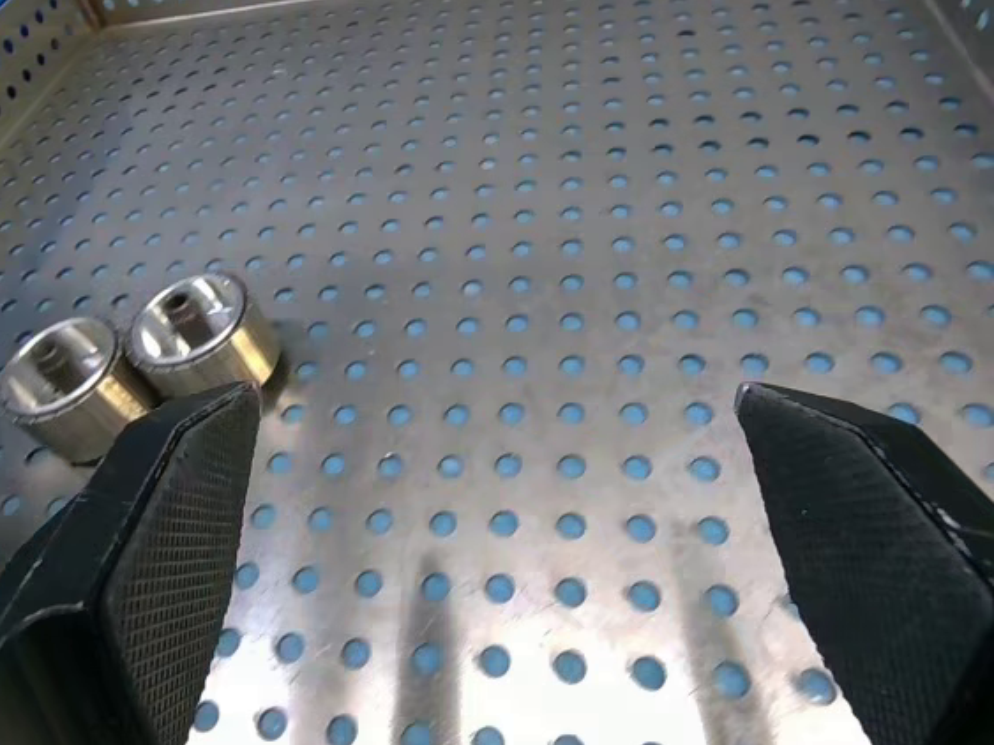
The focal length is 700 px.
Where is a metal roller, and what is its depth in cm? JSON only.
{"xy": [69, 389], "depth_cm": 19.5}
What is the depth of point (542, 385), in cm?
18.4
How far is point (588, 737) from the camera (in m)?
0.132
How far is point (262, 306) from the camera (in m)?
0.223
